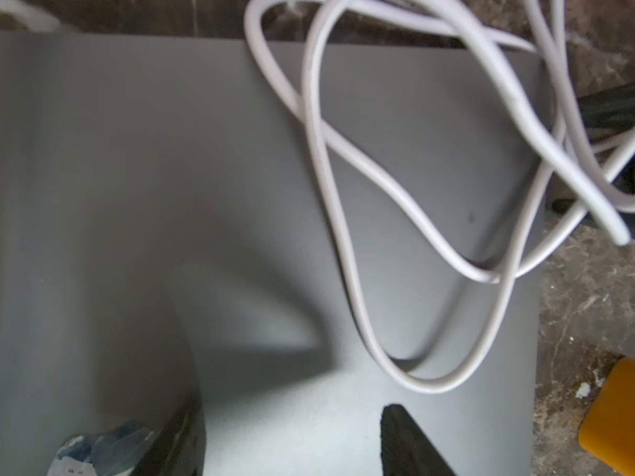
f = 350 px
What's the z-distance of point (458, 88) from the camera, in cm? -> Approximately 11.4 cm.
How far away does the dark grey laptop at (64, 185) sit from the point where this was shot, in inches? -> Approximately 3.0 in.
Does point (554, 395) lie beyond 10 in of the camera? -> No.
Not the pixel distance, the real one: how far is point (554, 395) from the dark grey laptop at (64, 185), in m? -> Approximately 0.215 m.
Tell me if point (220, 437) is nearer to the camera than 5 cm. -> No.
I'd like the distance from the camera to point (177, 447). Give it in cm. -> Approximately 7.6 cm.
